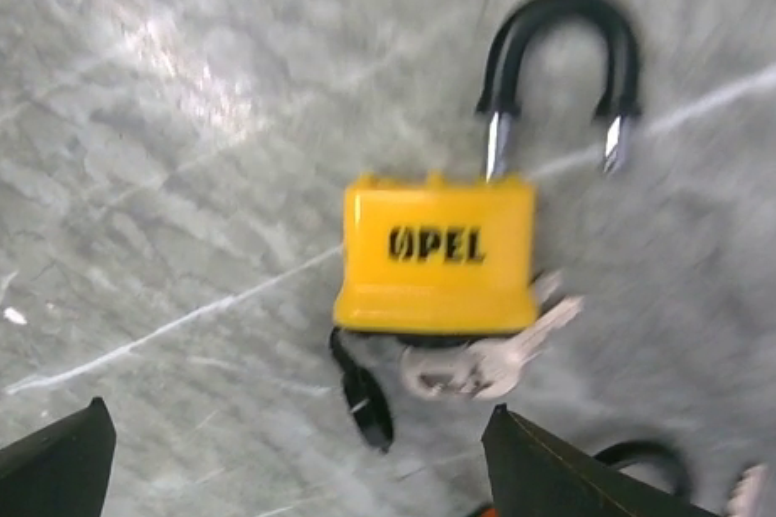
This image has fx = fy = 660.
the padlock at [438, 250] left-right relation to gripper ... right
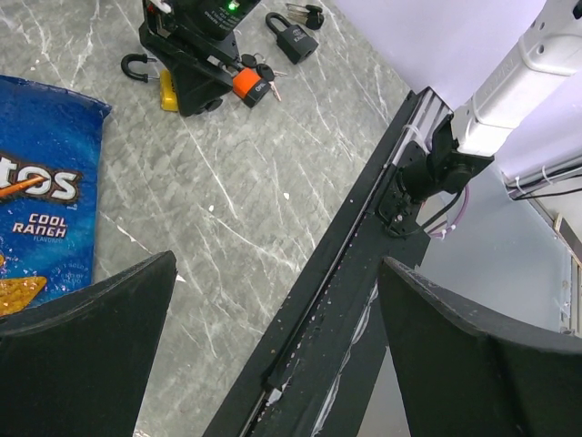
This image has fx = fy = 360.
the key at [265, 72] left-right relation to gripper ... left
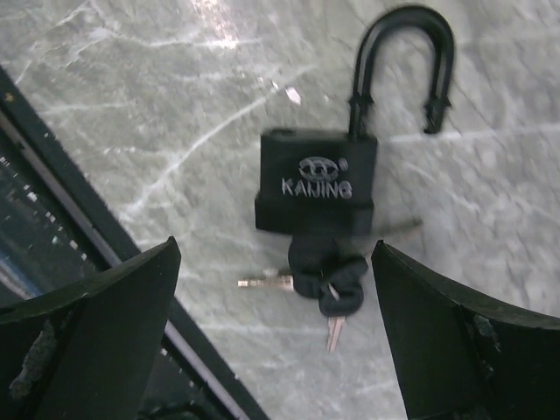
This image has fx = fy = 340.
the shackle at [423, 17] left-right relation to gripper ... right
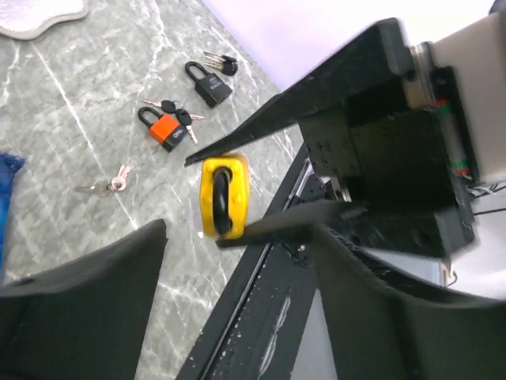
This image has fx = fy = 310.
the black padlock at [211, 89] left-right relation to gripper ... left
